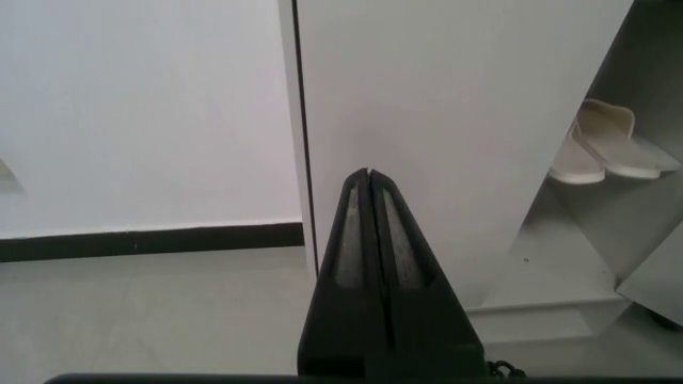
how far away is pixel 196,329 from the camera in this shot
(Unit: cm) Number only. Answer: 64.2
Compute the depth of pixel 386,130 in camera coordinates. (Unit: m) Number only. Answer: 0.288
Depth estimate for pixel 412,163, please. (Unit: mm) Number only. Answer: 313
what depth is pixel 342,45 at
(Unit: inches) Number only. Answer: 9.4
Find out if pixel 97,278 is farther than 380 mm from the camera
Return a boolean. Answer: True
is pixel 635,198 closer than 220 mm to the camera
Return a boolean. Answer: False
